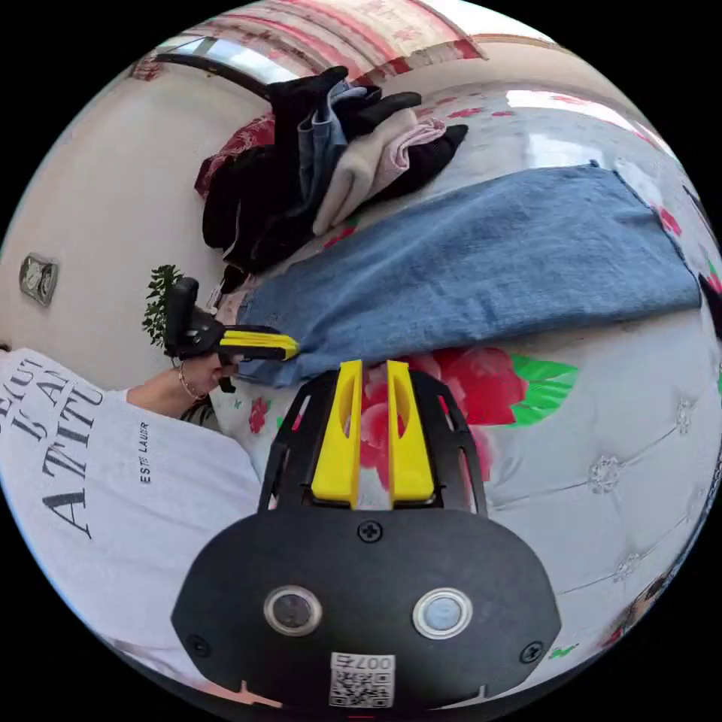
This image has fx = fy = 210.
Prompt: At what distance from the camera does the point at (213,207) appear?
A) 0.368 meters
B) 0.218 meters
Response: A)

